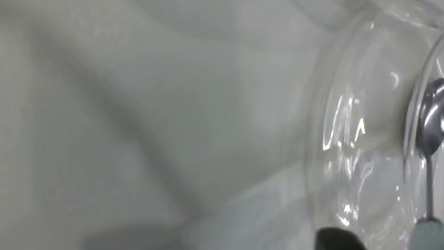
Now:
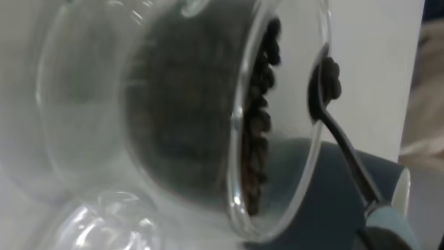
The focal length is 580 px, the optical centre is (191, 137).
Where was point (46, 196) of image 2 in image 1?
[317, 28]
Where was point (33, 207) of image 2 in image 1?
[307, 44]
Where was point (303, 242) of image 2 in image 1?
out of view
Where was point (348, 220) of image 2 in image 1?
out of view
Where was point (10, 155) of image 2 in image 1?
out of view
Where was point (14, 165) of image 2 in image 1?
out of view
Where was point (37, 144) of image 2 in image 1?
out of view
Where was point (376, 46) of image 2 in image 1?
out of view
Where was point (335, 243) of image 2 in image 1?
out of view
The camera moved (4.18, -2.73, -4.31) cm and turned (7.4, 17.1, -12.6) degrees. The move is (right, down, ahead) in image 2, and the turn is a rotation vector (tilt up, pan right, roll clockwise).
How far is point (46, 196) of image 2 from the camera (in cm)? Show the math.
In image 1: (317, 28)
Lens distortion: small
With the camera's turn undone = (317, 28) rotated by (-7.4, -17.1, 12.6) degrees = (154, 116)
Disparity in x = 154 − 46 = 108 px
Pixels from centre = 154 − 191 = -37 px
Depth = (focal length × move right − pixels from centre × move ahead) ÷ disparity = (580 × 4.18 − (-37) × (-4.31)) ÷ 108 = (2424.4 − 159.47) ÷ 108 = 2264.93 ÷ 108 = 21.0 cm
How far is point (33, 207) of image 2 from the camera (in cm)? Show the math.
In image 1: (307, 44)
Lens distortion: small
With the camera's turn undone = (307, 44) rotated by (-7.4, -17.1, 12.6) degrees = (142, 129)
Disparity in x = 142 − 33 = 109 px
Pixels from centre = 142 − 191 = -49 px
Depth = (focal length × move right − pixels from centre × move ahead) ÷ disparity = (580 × 4.18 − (-49) × (-4.31)) ÷ 109 = (2424.4 − 211.19) ÷ 109 = 2213.21 ÷ 109 = 20.3 cm
